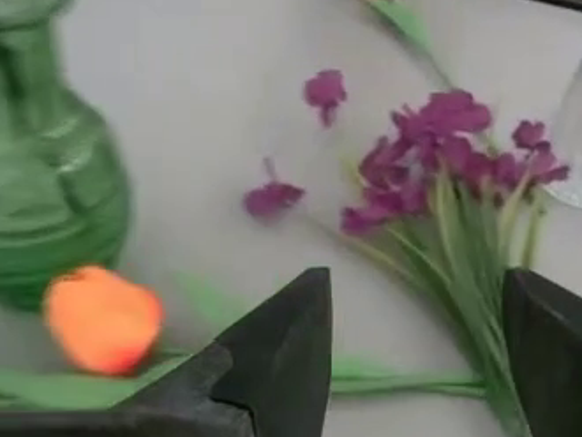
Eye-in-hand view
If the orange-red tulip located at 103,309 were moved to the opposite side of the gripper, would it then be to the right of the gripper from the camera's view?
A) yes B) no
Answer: A)
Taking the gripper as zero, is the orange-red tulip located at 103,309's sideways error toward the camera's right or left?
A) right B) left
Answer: B)
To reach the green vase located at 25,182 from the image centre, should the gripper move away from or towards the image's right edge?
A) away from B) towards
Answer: A)
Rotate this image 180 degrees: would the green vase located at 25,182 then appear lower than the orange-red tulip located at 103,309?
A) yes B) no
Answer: A)
